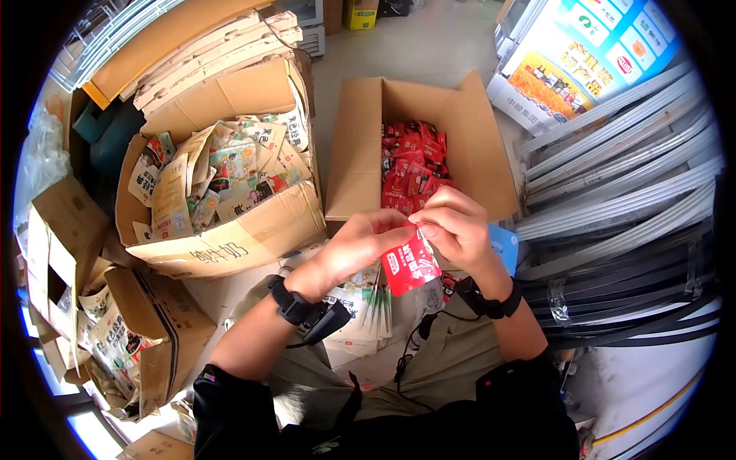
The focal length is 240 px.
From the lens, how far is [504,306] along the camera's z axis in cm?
27.1

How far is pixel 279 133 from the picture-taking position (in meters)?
0.699

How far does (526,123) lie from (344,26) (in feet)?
4.571

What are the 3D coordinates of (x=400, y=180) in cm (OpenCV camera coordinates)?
(9.2, -15.6, 76.5)

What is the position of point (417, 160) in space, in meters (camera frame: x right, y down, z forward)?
(0.155, -0.234, 0.775)

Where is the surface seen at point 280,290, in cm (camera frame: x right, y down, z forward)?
(-10.9, 7.3, 25.7)

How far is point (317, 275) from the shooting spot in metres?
0.260

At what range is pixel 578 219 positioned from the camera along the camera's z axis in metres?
0.660

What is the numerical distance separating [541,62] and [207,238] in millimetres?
1447

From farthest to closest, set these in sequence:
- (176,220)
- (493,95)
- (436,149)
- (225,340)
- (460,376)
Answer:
(493,95) > (436,149) > (176,220) > (460,376) > (225,340)

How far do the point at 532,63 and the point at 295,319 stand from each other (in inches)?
53.38

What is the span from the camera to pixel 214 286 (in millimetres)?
745

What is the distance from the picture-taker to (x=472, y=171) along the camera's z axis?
0.651 meters

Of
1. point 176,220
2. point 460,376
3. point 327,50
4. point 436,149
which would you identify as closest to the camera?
point 460,376

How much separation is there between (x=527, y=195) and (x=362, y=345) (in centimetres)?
100.2

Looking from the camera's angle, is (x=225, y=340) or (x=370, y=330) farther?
(x=370, y=330)

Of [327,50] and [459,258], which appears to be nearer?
[459,258]

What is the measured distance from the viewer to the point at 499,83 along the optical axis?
0.953 meters

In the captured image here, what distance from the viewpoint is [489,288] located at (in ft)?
0.910

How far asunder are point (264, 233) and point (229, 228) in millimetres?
98

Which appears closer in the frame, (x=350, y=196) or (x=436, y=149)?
(x=350, y=196)

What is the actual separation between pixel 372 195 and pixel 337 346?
0.529 metres

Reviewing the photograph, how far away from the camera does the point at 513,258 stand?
30.29 inches
